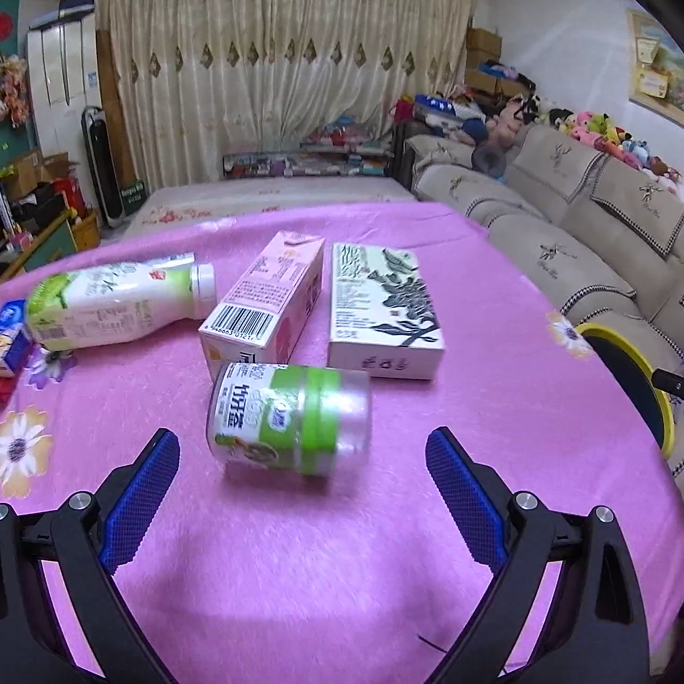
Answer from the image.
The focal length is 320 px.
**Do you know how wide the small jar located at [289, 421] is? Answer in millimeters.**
I'd say 47 millimeters.

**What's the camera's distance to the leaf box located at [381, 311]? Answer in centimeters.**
19.9 centimeters or so.

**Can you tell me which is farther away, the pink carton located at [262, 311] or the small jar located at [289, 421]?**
Probably the pink carton.

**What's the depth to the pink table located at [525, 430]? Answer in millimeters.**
Roughly 171 millimeters.

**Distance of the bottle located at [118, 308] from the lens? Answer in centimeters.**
Approximately 19.0 centimeters.

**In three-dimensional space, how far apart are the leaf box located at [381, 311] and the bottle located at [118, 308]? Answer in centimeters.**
About 17.2 centimeters, straight-line.

